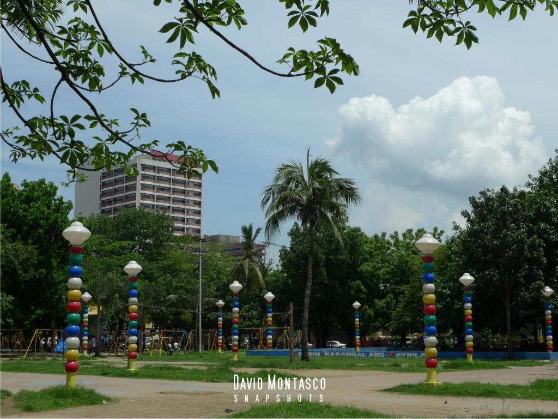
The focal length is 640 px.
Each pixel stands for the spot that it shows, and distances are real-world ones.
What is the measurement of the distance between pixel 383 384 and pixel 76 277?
276 inches

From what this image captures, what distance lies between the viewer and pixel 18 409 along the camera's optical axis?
9.20 m

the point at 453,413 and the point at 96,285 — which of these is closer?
the point at 453,413

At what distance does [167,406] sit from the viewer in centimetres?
964

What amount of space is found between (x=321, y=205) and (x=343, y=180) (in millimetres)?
1262

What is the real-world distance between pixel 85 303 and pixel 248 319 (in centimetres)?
2170

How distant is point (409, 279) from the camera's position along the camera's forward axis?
4616 cm

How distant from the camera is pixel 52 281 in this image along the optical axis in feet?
113

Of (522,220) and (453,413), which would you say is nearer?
(453,413)

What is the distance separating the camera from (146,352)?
35.8m

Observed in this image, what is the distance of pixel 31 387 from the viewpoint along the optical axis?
526 inches

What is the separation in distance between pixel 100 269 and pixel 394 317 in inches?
766

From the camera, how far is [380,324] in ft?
152

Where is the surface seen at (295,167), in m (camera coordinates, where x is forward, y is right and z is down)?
(24.16, 0.60, -1.59)

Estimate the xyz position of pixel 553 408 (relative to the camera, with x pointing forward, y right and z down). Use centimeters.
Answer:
(934, 400, 290)

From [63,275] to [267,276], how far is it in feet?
68.4

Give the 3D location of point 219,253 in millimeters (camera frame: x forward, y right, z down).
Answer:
(63906, -5935, 4363)

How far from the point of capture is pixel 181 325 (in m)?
56.7

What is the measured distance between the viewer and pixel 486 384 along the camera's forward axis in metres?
12.5

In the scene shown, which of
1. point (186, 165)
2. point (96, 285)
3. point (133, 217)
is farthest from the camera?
point (133, 217)

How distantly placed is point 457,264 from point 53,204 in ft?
70.5

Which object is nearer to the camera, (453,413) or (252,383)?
(453,413)

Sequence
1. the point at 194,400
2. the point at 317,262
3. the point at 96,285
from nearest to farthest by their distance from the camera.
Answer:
the point at 194,400
the point at 96,285
the point at 317,262
